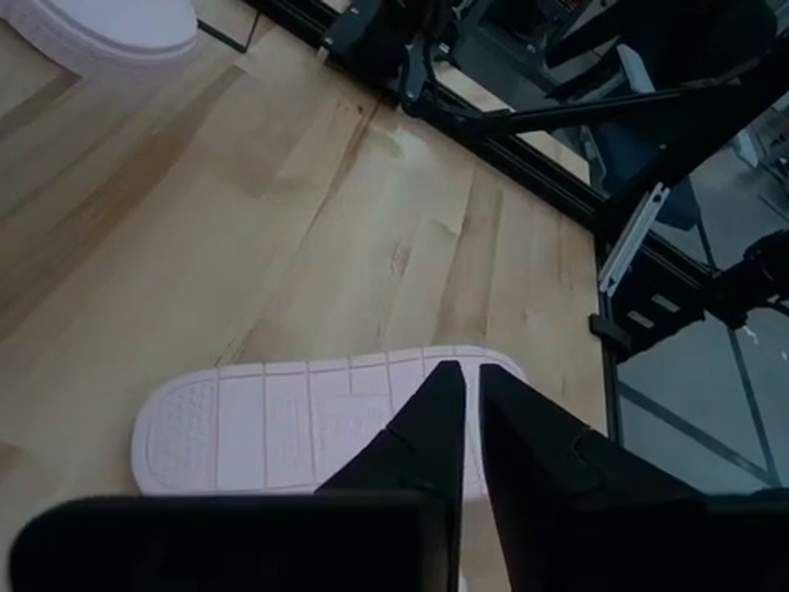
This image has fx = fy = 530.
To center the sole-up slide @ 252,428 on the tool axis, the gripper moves 10.3 centimeters to the left and 10.8 centimeters down.
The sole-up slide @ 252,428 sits 21.3 centimeters from the gripper's fingertips.
